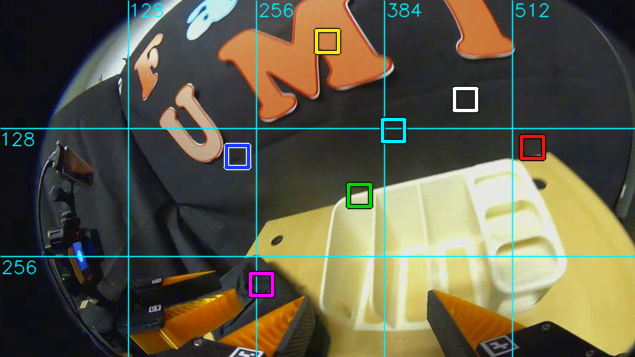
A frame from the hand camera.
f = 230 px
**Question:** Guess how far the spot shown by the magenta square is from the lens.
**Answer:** 19.5 inches

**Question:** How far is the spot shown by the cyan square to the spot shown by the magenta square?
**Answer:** 21.7 inches

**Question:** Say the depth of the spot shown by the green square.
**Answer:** 16.2 inches

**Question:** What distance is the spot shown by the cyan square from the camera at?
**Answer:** 20.5 inches

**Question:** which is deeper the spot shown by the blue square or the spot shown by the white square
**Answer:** the spot shown by the blue square

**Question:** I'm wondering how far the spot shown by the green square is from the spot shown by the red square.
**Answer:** 21.0 inches

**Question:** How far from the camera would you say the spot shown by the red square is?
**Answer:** 15.7 inches

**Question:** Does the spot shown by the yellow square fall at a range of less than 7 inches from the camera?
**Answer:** no

